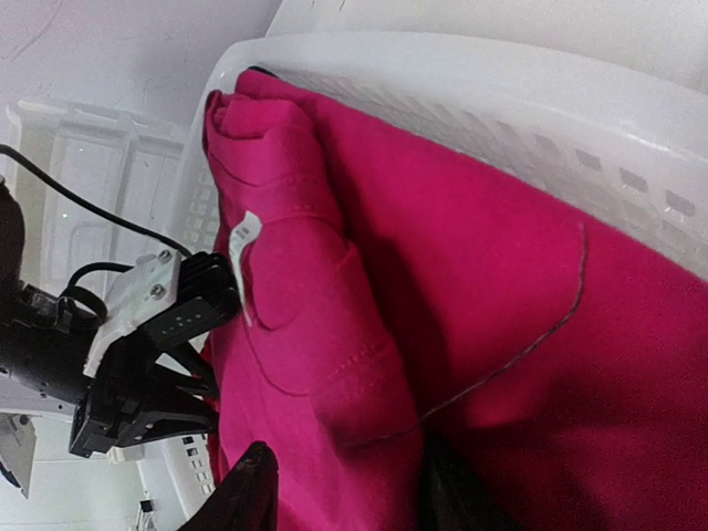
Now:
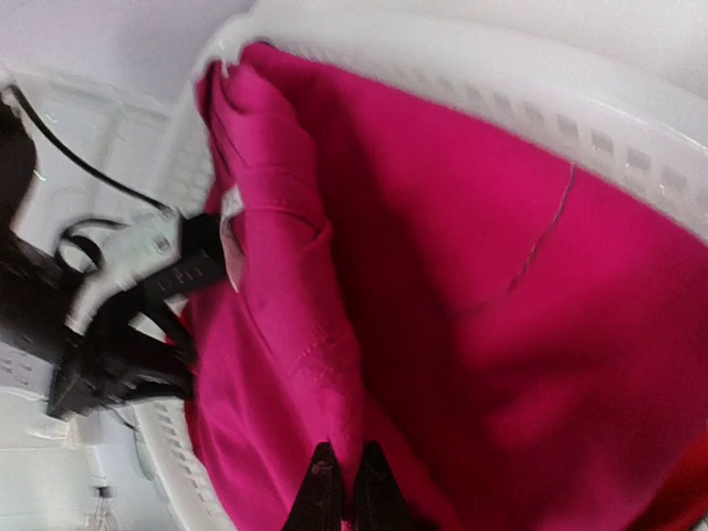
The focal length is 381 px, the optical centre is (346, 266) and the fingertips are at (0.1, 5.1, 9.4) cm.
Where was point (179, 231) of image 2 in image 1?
[176, 274]
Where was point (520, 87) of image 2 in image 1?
[526, 114]
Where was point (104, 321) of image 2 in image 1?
[114, 364]
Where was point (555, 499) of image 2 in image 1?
out of view
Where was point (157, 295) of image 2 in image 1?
[161, 338]
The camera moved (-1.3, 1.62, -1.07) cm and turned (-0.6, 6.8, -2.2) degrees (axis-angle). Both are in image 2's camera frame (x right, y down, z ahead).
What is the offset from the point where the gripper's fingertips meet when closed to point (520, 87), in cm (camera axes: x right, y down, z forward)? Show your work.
Match in image 1: (526, 114)
Lens distortion: too large to triangulate
Depth by eye: about 8.2 cm
Right of the camera: about 4.4 cm
Down from the camera: about -4.5 cm
Offset = (right, down, depth) - fingertips = (4.4, -4.5, 8.2) - (0.1, 5.1, 9.4) = (4.3, -9.6, -1.2) cm
Between the fingers? no
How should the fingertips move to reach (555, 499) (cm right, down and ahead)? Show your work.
Match in image 1: out of view, so can't triangulate
Depth by eye: about 7.4 cm
Right of the camera: about 5.3 cm
Down from the camera: about 5.9 cm
Offset = (right, down, depth) - fingertips = (5.3, 5.9, 7.4) - (0.1, 5.1, 9.4) = (5.2, 0.8, -2.0) cm
Between the fingers? no
